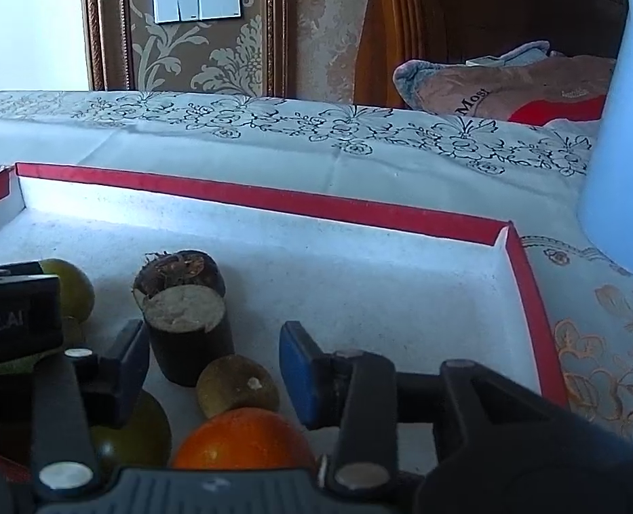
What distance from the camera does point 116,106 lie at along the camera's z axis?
0.526 meters

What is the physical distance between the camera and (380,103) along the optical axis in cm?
115.7

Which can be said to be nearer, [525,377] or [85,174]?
[525,377]

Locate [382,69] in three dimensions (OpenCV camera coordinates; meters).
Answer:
(0.165, -0.429, 1.119)

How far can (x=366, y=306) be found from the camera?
0.833 ft

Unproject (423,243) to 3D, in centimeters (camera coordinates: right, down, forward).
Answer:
(6.0, -0.7, 27.7)

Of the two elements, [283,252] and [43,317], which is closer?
[43,317]

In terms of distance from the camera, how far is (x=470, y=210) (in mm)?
358

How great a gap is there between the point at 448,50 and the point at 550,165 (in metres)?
0.841

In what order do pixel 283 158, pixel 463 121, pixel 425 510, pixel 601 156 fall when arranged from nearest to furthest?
1. pixel 425 510
2. pixel 601 156
3. pixel 283 158
4. pixel 463 121

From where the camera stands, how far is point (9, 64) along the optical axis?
73.0 centimetres

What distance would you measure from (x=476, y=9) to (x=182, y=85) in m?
0.837

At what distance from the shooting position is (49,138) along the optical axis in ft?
1.390

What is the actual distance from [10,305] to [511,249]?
23.7 cm

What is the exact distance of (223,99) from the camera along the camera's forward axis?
548mm

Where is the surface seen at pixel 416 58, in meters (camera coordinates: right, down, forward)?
(0.248, -0.449, 1.100)

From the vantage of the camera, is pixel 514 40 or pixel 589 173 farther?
pixel 514 40

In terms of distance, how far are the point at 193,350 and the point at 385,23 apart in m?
1.067

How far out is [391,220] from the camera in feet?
0.907

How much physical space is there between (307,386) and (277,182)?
0.286m

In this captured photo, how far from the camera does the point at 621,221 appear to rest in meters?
0.306

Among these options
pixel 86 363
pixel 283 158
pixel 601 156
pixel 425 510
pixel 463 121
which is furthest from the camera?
pixel 463 121

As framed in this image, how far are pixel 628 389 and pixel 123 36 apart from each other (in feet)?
2.901
